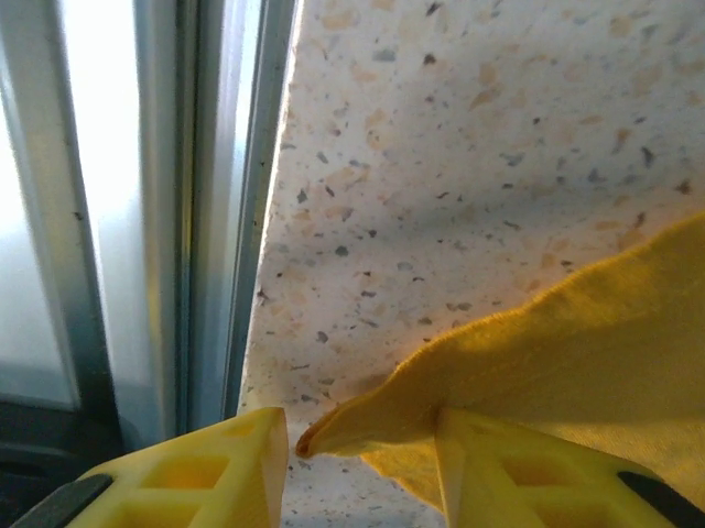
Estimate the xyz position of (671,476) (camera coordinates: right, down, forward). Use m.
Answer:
(0.079, 0.052, 0.106)

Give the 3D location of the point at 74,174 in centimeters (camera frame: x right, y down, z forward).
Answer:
(-4.3, -1.4, 6.5)

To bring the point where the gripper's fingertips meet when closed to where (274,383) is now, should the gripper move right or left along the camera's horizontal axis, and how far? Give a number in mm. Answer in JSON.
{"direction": "left", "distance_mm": 18}

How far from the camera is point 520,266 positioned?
0.230 ft

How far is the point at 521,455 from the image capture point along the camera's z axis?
7.0 centimetres

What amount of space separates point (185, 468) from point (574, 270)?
72mm

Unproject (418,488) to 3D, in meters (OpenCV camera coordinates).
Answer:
(0.016, 0.057, 0.110)

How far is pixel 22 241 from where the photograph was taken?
71 millimetres

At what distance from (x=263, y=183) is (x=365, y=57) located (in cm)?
2.5

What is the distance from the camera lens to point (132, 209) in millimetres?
67

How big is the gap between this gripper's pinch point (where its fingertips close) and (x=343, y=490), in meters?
0.034

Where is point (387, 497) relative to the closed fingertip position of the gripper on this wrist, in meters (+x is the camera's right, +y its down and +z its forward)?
(0.008, 0.028, 0.024)

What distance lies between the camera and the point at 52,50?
5.4cm

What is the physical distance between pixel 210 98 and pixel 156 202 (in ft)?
0.058

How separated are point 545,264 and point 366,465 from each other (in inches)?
2.71

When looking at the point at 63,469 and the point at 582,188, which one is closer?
the point at 582,188

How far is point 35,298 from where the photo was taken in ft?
0.256

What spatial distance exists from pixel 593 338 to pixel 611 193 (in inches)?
1.12

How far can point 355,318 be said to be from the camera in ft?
0.258

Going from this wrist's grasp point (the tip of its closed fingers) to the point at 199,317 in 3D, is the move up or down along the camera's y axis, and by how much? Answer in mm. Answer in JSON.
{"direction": "up", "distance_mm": 25}

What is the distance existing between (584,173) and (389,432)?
2.46 inches

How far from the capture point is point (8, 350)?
0.087m

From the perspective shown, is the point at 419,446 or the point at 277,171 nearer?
the point at 277,171

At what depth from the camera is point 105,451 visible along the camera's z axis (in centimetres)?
10.3
